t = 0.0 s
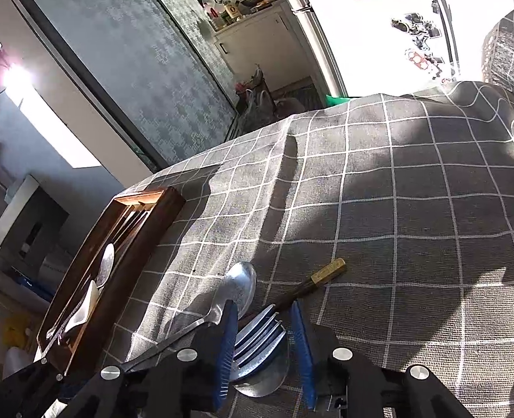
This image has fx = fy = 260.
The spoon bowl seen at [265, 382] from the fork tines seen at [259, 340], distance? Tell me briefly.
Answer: Somewhere around 24 mm.
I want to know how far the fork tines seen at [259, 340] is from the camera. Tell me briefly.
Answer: Somewhere near 118 mm.
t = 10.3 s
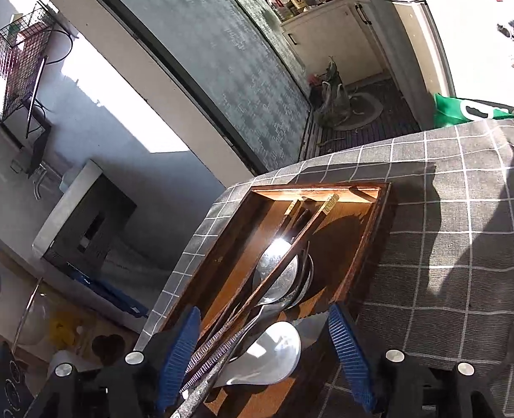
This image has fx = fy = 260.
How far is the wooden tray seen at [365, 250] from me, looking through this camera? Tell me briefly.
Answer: Close to 169 mm.
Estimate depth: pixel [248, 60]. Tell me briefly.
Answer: Approximately 1091 mm.
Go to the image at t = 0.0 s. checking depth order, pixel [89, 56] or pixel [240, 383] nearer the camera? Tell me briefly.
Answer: The closer one is pixel [240, 383].
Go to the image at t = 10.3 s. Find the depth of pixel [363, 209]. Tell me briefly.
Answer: 215 mm from the camera.
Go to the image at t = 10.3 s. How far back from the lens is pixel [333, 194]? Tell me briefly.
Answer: Estimated at 237 mm.
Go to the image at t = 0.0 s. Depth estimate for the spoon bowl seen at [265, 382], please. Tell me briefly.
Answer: Somewhere near 112 mm.
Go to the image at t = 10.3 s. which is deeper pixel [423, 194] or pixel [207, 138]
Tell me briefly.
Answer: Looks like pixel [207, 138].
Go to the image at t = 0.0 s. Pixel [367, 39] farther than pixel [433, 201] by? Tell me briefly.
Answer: About 391 mm.
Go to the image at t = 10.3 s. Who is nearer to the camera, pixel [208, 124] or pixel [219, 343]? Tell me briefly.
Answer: Pixel [219, 343] is the nearer one.
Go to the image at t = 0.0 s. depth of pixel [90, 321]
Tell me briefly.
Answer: That's 198 mm.
